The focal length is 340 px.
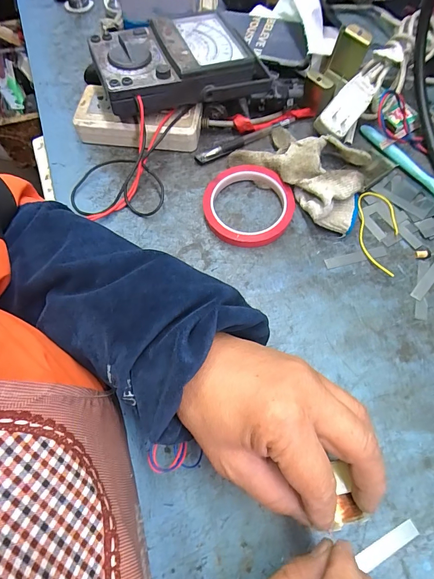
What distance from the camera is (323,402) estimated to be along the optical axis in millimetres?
191

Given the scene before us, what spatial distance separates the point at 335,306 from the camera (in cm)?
33.3

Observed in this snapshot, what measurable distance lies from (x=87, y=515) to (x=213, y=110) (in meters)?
0.42

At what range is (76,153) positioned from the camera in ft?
1.39

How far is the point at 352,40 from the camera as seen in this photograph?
0.40 meters

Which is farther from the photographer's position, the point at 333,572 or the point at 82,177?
the point at 82,177

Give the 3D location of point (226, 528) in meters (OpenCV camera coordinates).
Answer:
(0.007, 0.184, 0.259)

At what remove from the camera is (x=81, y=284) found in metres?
0.25

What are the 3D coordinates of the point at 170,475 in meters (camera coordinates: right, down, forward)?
(-0.038, 0.152, 0.274)

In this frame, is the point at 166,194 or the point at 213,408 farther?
the point at 166,194

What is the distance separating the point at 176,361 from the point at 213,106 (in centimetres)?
33.7

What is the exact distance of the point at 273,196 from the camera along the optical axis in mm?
391

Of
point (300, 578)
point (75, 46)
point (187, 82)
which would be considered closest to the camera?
point (300, 578)

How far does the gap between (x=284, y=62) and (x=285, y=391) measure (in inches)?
17.03

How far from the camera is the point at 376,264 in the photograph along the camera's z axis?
35.0cm

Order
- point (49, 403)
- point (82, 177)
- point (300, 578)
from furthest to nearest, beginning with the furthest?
point (82, 177)
point (300, 578)
point (49, 403)

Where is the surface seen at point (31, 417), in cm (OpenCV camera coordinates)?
(-8.8, 6.1, 16.0)

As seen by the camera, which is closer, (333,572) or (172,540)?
(333,572)

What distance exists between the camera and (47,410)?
0.555 ft

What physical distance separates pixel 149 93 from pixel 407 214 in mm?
311

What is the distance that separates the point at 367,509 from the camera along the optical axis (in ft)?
0.67

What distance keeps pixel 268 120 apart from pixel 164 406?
37.9 centimetres

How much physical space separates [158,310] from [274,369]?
8.3 cm
